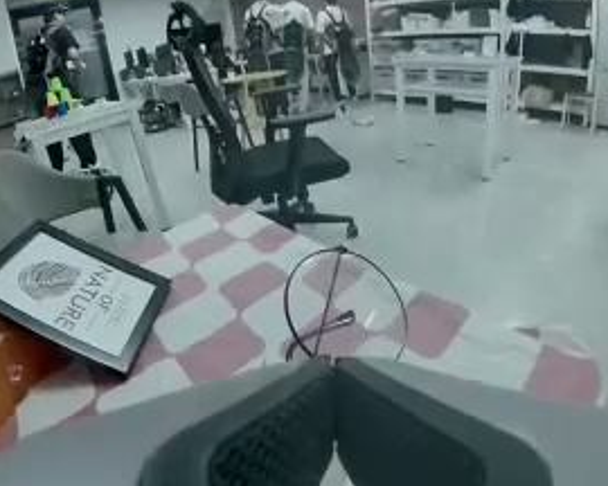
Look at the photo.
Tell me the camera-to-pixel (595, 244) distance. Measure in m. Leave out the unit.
1.37
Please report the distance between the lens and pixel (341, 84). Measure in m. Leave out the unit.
4.40
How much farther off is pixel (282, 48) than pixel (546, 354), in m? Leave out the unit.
3.50
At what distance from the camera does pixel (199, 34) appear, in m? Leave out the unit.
1.07
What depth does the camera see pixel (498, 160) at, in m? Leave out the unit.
2.34
